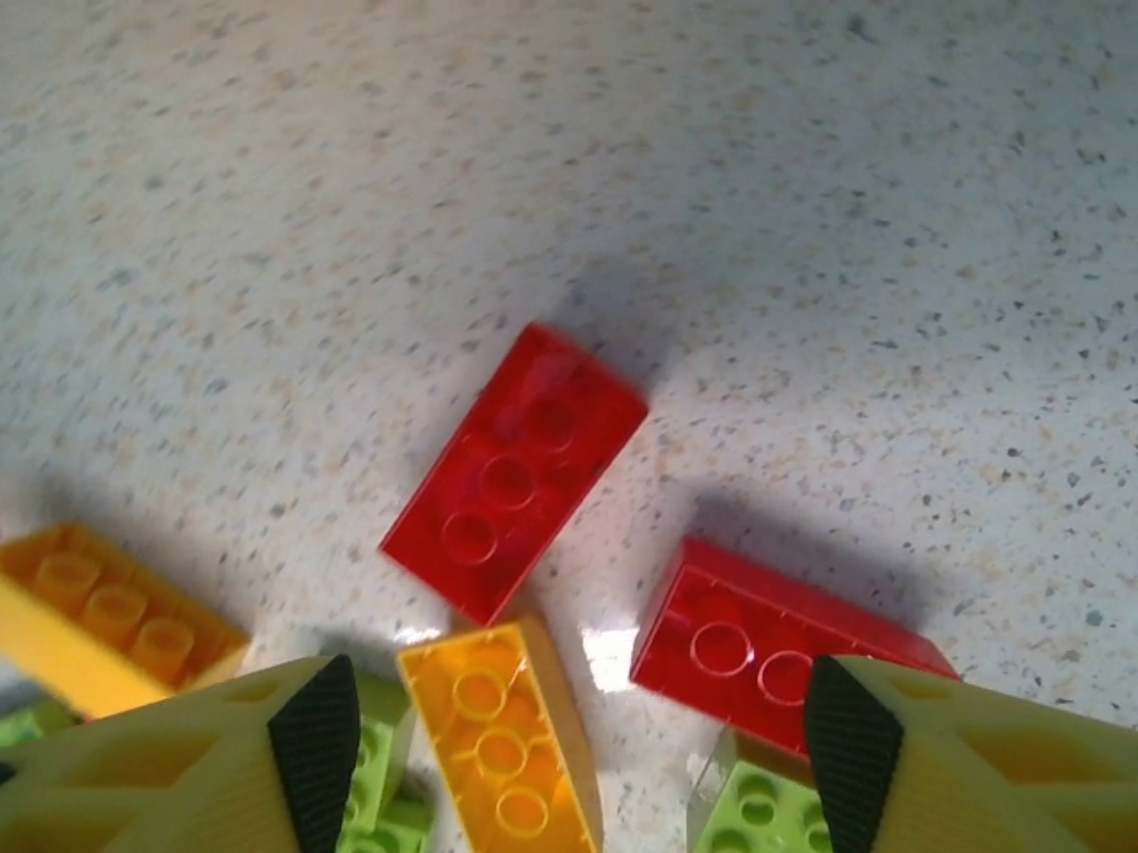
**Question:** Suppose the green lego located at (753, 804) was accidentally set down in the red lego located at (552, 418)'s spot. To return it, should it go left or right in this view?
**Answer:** right

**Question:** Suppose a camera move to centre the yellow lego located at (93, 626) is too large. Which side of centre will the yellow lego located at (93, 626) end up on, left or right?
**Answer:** right

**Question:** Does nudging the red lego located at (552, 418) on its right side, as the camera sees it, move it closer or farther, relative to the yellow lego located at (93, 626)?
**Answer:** closer

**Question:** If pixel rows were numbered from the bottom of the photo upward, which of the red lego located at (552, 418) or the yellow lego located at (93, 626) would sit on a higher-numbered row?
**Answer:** the red lego

